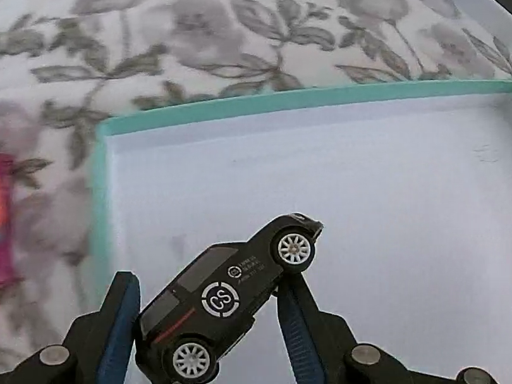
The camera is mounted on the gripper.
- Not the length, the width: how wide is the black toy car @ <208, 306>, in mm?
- 27 millimeters
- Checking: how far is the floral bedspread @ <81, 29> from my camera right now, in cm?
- 26.8 centimeters
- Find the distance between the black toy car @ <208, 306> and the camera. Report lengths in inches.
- 4.2 inches
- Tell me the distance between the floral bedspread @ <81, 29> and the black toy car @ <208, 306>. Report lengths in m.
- 0.241 meters
